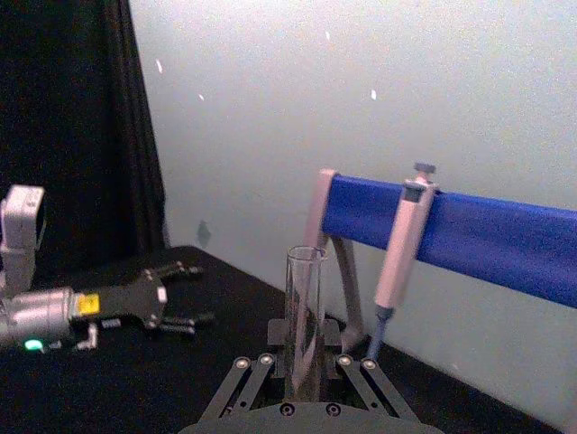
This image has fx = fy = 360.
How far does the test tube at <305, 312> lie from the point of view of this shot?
Maybe 0.140 m.

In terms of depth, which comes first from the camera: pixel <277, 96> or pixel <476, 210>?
Pixel <476, 210> is nearer the lens.

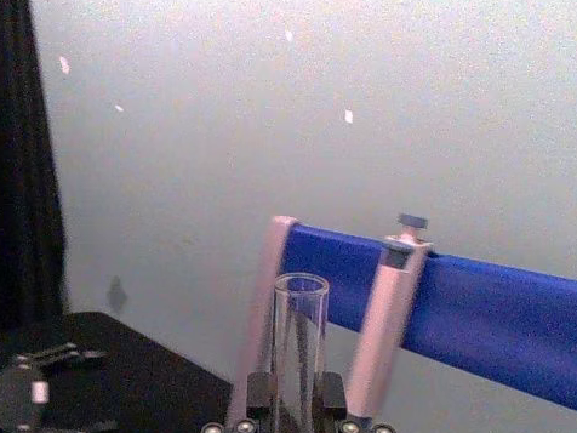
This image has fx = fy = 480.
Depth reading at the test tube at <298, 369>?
0.138 m.

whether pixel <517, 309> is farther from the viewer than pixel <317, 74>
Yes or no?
no

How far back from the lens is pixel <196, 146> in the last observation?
Maybe 0.645 m.

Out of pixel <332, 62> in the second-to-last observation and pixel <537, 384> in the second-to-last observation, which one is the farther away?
Pixel <332, 62> in the second-to-last observation, I'd say.

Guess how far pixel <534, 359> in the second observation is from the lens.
About 0.272 m.

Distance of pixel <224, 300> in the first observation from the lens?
0.672 m or so.

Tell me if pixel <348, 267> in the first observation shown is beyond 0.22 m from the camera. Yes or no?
yes

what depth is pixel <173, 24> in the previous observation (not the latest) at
I'd say 0.788 m.

